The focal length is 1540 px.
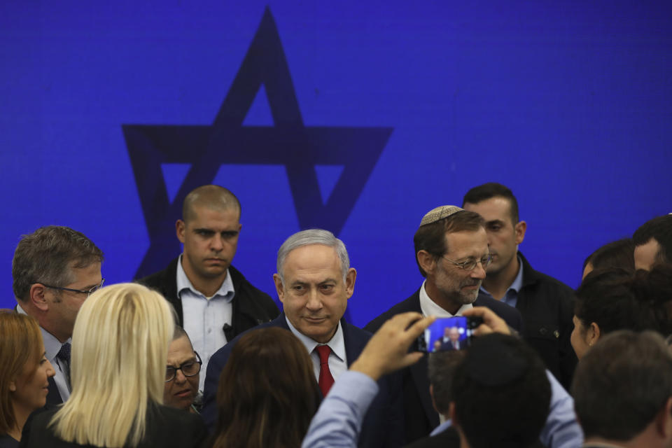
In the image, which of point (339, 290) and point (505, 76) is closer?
point (339, 290)

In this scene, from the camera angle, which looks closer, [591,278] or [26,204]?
[591,278]

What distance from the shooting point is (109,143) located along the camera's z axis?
9.77m

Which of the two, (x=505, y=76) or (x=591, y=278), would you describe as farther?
(x=505, y=76)

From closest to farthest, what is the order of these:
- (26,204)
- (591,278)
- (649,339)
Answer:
1. (649,339)
2. (591,278)
3. (26,204)

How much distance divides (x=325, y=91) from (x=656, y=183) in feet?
7.25

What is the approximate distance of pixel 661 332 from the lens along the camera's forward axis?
16.3ft

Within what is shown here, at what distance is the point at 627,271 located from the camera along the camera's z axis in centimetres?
557

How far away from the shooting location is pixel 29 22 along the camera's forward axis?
978cm

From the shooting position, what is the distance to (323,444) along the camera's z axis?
11.3 feet

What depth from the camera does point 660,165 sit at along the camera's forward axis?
32.6ft

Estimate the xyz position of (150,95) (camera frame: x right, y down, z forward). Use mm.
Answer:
(-1174, -814, 9781)

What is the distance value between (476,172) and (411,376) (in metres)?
4.30

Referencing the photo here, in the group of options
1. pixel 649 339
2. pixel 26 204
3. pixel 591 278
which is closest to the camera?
pixel 649 339

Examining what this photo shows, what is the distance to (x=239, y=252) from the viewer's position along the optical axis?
9945mm

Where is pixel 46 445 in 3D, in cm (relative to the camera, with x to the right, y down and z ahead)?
(-74, 57, 397)

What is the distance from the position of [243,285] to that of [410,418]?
328cm

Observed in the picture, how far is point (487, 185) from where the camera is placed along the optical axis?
8844 mm

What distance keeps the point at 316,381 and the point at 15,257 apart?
2439 millimetres

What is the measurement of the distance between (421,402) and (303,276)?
67 centimetres

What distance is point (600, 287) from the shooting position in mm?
5191

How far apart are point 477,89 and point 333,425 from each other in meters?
6.59

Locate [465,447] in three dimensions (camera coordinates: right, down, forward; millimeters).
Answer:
(290, 500, 3449)
